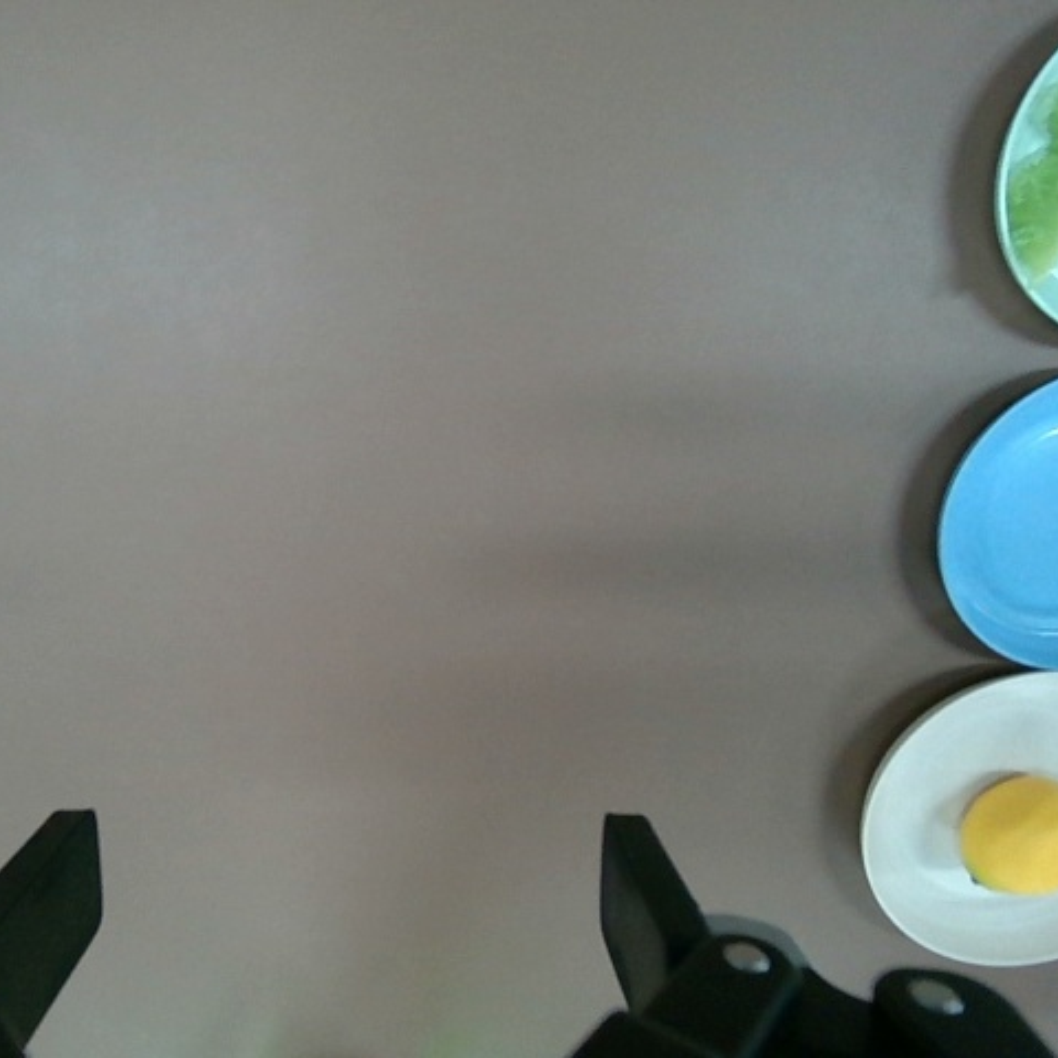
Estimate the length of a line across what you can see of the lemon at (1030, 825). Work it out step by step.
True size ≈ 7.7 cm
Edges: (1030, 774), (1030, 893)
Apparent size = 893 - 774 = 119 px
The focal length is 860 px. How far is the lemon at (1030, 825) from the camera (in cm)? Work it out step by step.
Depth = focal length × true size / apparent size = 860 × 7.7 / 119 = 55.6 cm
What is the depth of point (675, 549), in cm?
56.4
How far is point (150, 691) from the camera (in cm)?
59.1
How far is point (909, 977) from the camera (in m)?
0.099
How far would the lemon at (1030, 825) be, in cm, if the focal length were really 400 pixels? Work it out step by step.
Depth = focal length × true size / apparent size = 400 × 7.7 / 119 = 25.9 cm
